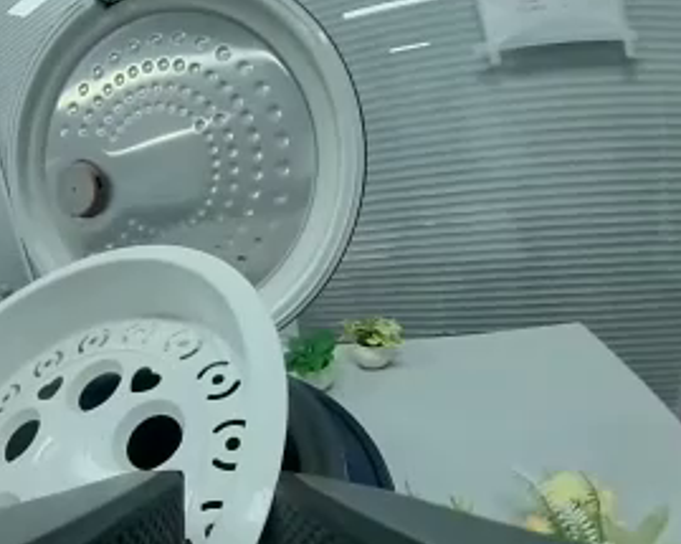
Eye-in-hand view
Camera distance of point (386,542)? about 6.9 cm
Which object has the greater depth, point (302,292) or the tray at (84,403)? point (302,292)
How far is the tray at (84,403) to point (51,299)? about 6.3 cm
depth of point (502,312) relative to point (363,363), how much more about 32.9 cm
